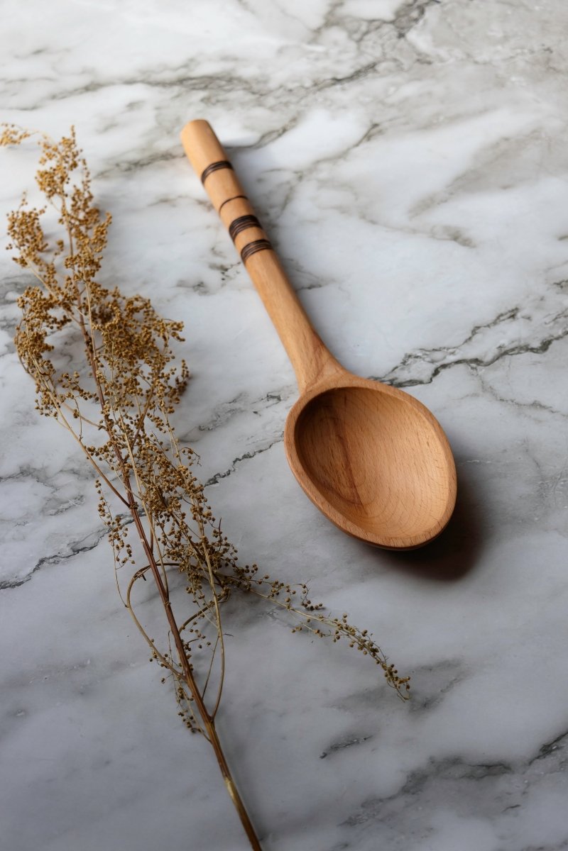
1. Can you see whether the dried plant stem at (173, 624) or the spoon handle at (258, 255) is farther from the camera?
The spoon handle.
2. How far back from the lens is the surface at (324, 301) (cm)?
55.3 centimetres.
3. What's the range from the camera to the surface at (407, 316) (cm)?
54.5 centimetres.
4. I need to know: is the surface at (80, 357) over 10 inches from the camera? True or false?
True.
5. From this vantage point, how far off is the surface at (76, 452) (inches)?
20.3 inches.
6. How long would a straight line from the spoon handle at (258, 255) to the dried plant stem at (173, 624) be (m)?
0.177 metres.
